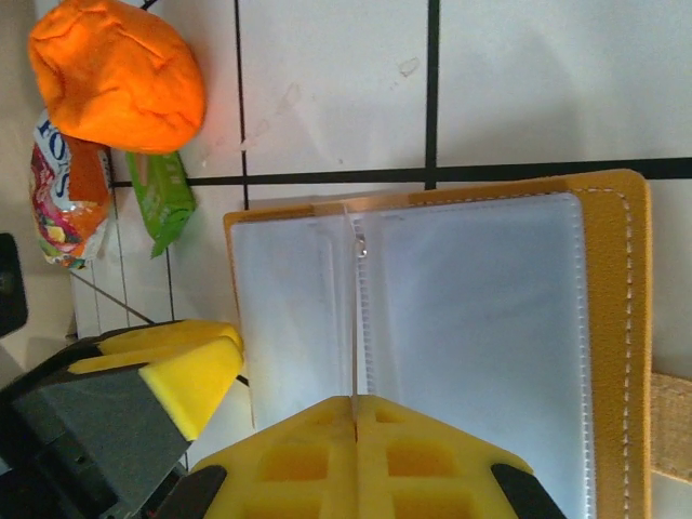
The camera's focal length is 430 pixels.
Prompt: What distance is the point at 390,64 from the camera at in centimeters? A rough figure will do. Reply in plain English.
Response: From the lens, the point at 390,64 is about 12 centimetres away.

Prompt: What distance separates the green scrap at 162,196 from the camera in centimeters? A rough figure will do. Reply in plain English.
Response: The estimated depth of the green scrap at 162,196 from the camera is 22 centimetres.

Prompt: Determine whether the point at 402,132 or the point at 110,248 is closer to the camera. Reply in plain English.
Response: Of the two, the point at 402,132 and the point at 110,248, the one nearest the camera is the point at 402,132.

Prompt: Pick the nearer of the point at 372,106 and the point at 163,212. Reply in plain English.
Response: Between the point at 372,106 and the point at 163,212, the one more in the foreground is the point at 372,106.

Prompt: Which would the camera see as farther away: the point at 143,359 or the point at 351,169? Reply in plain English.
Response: Seen from the camera, of the point at 143,359 and the point at 351,169 the further one is the point at 143,359.

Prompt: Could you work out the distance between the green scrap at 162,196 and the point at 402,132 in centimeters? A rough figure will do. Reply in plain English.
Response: The distance of the green scrap at 162,196 from the point at 402,132 is about 15 centimetres.

